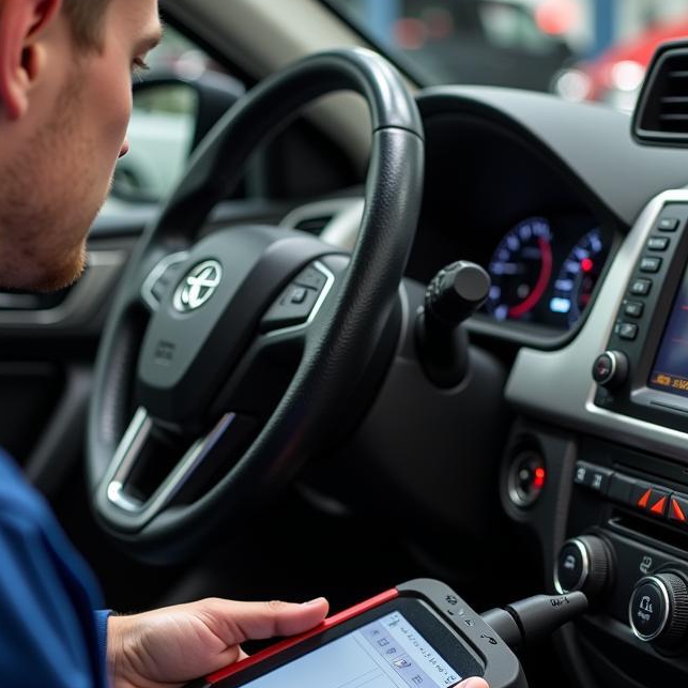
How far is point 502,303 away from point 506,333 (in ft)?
0.57

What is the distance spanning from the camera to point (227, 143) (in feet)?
5.01

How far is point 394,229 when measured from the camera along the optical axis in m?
1.17

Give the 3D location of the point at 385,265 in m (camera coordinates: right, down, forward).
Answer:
(0.04, -0.07, 1.16)

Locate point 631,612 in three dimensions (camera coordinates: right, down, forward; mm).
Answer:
(274, 256, 1166)

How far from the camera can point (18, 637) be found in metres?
0.53

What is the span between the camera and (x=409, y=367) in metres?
1.36

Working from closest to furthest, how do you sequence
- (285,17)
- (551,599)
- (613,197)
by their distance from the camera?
(551,599) < (613,197) < (285,17)

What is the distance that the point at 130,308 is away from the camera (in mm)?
1552

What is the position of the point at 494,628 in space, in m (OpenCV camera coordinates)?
(0.13, 0.25, 1.06)

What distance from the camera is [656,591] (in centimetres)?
113

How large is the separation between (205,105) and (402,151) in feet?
2.95

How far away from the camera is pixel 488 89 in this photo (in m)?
1.50

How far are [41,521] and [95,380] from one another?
0.98 metres

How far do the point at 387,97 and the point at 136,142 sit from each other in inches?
51.0

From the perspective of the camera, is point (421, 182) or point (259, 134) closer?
point (421, 182)

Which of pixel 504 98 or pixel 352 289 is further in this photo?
pixel 504 98

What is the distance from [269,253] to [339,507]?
1.26 ft

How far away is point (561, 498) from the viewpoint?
4.37ft

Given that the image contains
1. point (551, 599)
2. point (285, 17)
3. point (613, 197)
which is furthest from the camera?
point (285, 17)

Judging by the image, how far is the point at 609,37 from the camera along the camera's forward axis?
1140 centimetres

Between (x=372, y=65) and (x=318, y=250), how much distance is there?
201 mm

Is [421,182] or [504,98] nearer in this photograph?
[421,182]
